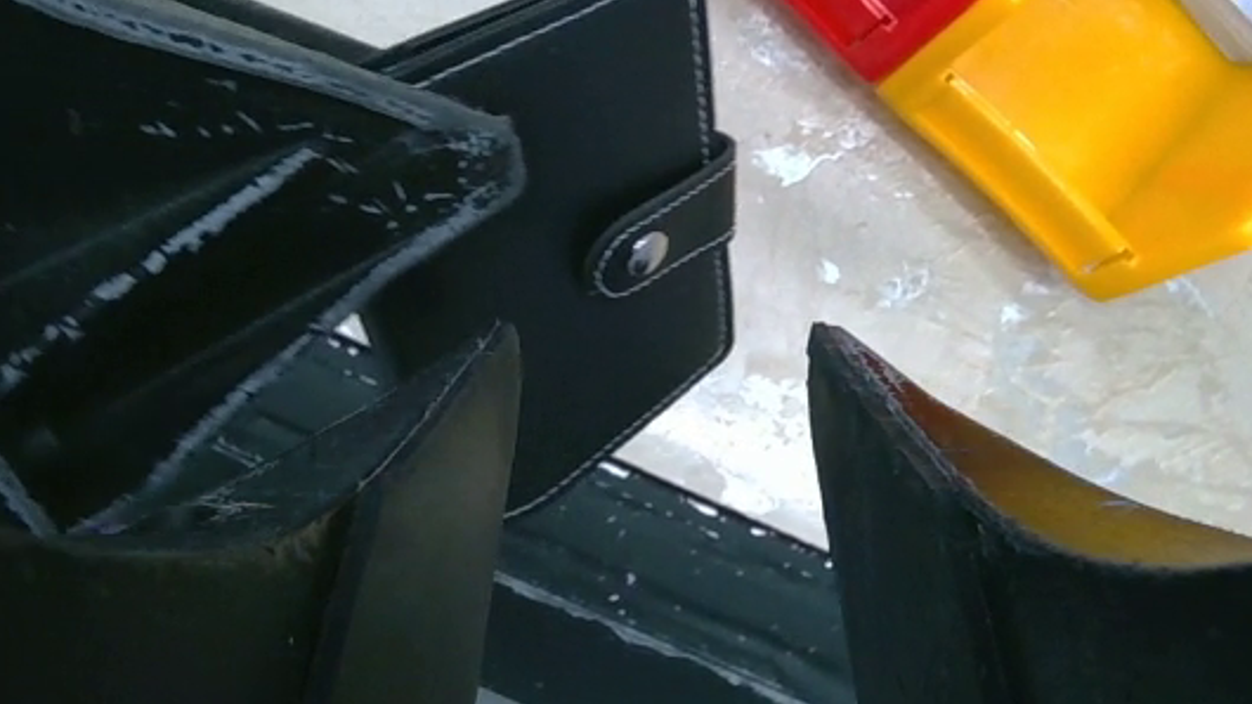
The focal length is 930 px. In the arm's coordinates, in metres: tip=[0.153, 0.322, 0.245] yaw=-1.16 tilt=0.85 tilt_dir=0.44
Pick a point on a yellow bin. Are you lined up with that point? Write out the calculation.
Yellow bin: pixel (1149, 157)
Spot straight below the gripper: (671, 315)
Offset right in the picture ≈ 0.185 m
Offset up in the picture ≈ 0.044 m
Picture right, in the arm's axes = (cos(yaw), sin(yaw)) = (cos(-1.16), sin(-1.16)) = (0.399, -0.917)
Picture up, in the arm's axes = (-sin(yaw), cos(yaw)) = (0.917, 0.399)
Move = offset right × picture right + offset up × picture up = 0.185 × (0.399, -0.917) + 0.044 × (0.917, 0.399) = (0.114, -0.152) m
New position = tip + move = (0.153, 0.322) + (0.114, -0.152) = (0.267, 0.170) m
Length of the move = √(0.114² + (-0.152)²) = 0.190 m
Lined up (within 0.02 m)? 0.190 ≥ 0.02, so no
